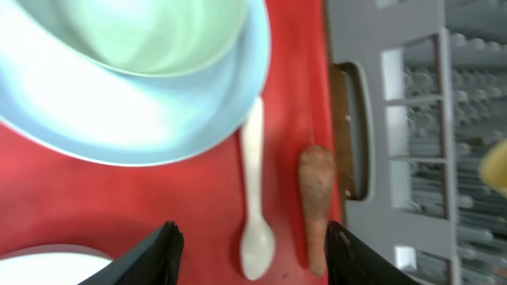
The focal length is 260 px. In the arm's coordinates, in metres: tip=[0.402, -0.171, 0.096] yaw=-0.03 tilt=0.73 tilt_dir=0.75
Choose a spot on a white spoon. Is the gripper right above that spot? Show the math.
White spoon: pixel (255, 197)
Going straight down, the gripper lands at: (173, 194)
Error right in the image: about 0.066 m
Error up in the image: about -0.007 m
Image right, in the arm's axes = (cos(yaw), sin(yaw)) = (cos(-0.03), sin(-0.03)) = (1.000, -0.030)
Image up, in the arm's axes = (-sin(yaw), cos(yaw)) = (0.030, 1.000)
Move = error right * image right + error up * image up = 0.066 * (1.000, -0.030) + (-0.007) * (0.030, 1.000) = (0.066, -0.009) m
Target = tip + move = (0.402, -0.171) + (0.066, -0.009) = (0.468, -0.180) m
Distance to move = sqrt(0.066^2 + (-0.009)^2) = 0.067 m
Lined up (within 0.02 m)? 0.067 >= 0.02, so no
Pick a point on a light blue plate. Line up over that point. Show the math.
Light blue plate: pixel (158, 135)
Going straight down, the gripper lands at: (173, 194)
Error right in the image: about -0.013 m
Error up in the image: about 0.041 m
Image right, in the arm's axes = (cos(yaw), sin(yaw)) = (cos(-0.03), sin(-0.03)) = (1.000, -0.030)
Image up, in the arm's axes = (-sin(yaw), cos(yaw)) = (0.030, 1.000)
Move = error right * image right + error up * image up = -0.013 * (1.000, -0.030) + 0.041 * (0.030, 1.000) = (-0.012, 0.041) m
Target = tip + move = (0.402, -0.171) + (-0.012, 0.041) = (0.390, -0.130) m
Distance to move = sqrt((-0.012)^2 + 0.041^2) = 0.043 m
Already lined up (within 0.02 m)? 0.043 >= 0.02, so no
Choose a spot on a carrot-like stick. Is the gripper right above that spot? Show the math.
Carrot-like stick: pixel (318, 197)
Going straight down, the gripper lands at: (173, 194)
Error right in the image: about 0.119 m
Error up in the image: about -0.008 m
Image right, in the arm's axes = (cos(yaw), sin(yaw)) = (cos(-0.03), sin(-0.03)) = (1.000, -0.030)
Image up, in the arm's axes = (-sin(yaw), cos(yaw)) = (0.030, 1.000)
Move = error right * image right + error up * image up = 0.119 * (1.000, -0.030) + (-0.008) * (0.030, 1.000) = (0.119, -0.012) m
Target = tip + move = (0.402, -0.171) + (0.119, -0.012) = (0.521, -0.183) m
Distance to move = sqrt(0.119^2 + (-0.012)^2) = 0.120 m
Lined up (within 0.02 m)? 0.120 >= 0.02, so no
